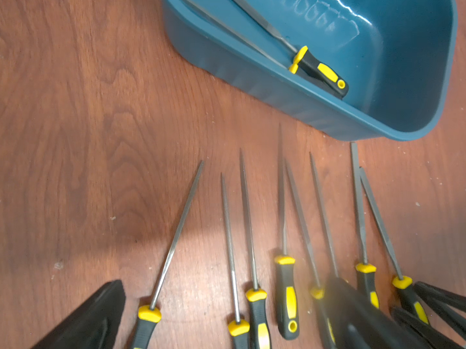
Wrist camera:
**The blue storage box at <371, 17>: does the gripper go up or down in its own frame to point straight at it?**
The gripper should go up.

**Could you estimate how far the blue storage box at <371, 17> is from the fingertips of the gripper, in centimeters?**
Around 29.0 centimeters, I'd say.

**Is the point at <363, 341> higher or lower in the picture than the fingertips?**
The point at <363, 341> is lower in the picture.

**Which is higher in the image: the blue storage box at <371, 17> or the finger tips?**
In the image, the blue storage box at <371, 17> appears higher than the finger tips.

